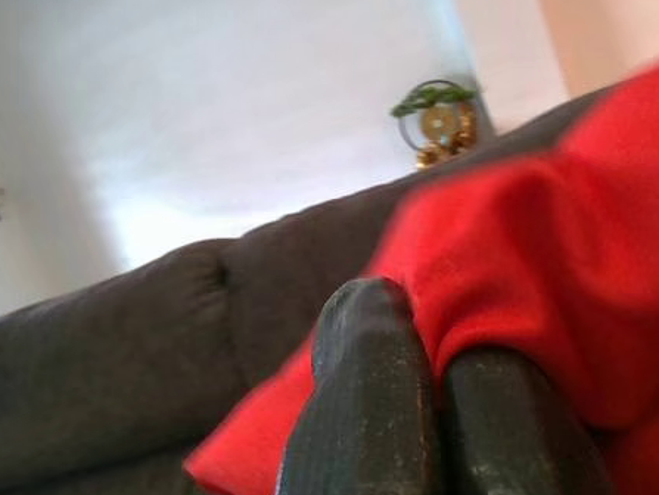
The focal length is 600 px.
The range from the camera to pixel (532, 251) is eight centimetres.
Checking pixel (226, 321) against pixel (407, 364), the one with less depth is pixel (407, 364).
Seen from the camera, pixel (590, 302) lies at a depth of seven centimetres.
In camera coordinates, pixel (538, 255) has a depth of eight centimetres.
